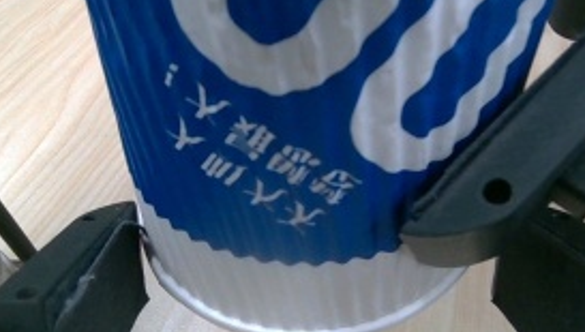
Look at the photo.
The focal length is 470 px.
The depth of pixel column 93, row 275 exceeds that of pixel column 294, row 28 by 2.0 centimetres.
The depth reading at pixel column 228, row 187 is 6.7 centimetres.
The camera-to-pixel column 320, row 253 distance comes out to 6.8 centimetres.
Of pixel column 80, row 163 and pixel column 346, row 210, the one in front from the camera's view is pixel column 346, row 210.
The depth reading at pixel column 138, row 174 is 7.8 centimetres.
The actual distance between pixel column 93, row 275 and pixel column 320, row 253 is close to 3.7 centimetres.
